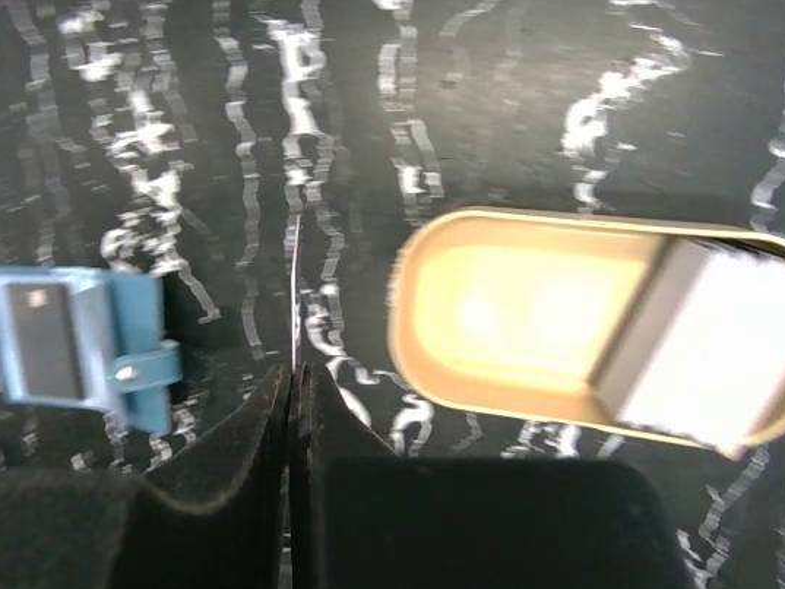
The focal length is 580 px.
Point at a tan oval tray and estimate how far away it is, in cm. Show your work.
Location: (510, 301)
Opposite edges: (568, 421), (600, 218)
Size in the image = √((600 - 568)² + (421 - 218)²) = 206 px
Real size ≈ 10.1 cm
Distance from the camera = focal length · real size / size in the image = 580 · 10.1 / 206 = 28.4 cm
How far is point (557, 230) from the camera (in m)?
0.296
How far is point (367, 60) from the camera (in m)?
0.308
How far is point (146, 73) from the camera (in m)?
0.344
